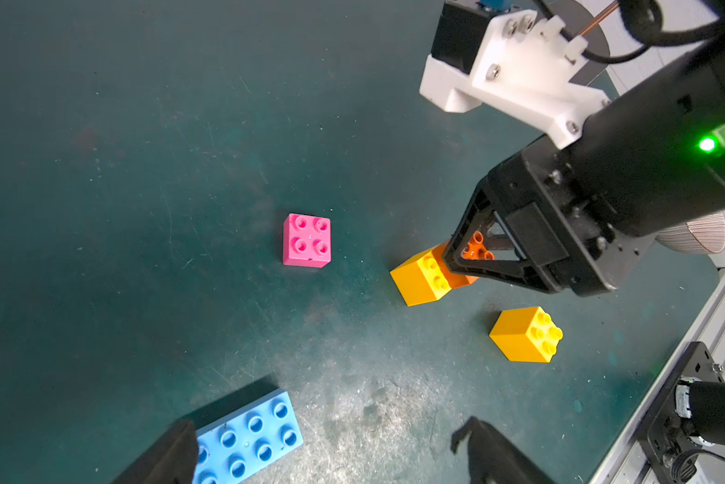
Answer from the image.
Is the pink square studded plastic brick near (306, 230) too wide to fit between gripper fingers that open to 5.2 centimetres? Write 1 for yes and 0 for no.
0

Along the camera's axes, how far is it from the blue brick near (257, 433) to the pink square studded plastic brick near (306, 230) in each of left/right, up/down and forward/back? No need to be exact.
Right: 2 centimetres / up: 11 centimetres / forward: 4 centimetres

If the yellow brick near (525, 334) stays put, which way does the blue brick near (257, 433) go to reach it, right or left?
Right

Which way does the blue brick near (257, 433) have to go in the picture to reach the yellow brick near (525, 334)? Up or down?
Up

